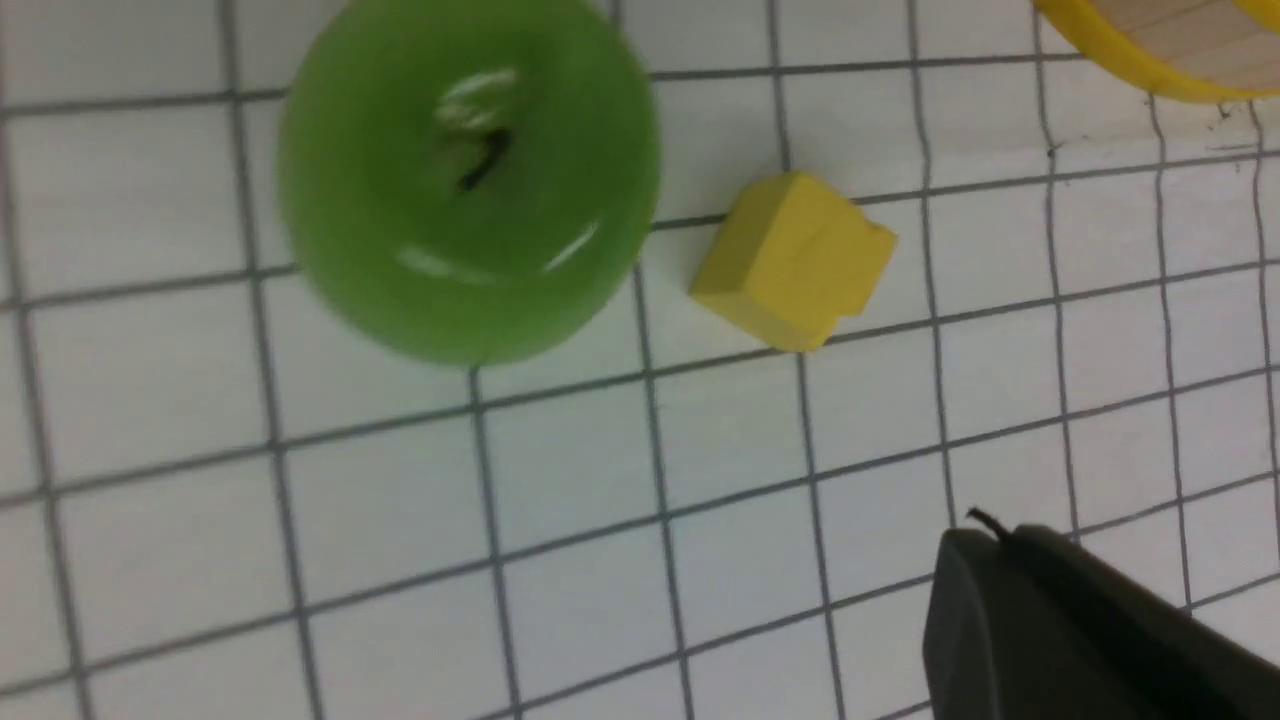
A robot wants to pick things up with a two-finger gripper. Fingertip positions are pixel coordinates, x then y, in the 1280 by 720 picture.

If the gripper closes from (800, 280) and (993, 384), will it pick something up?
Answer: No

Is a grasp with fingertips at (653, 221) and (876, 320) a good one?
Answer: Yes

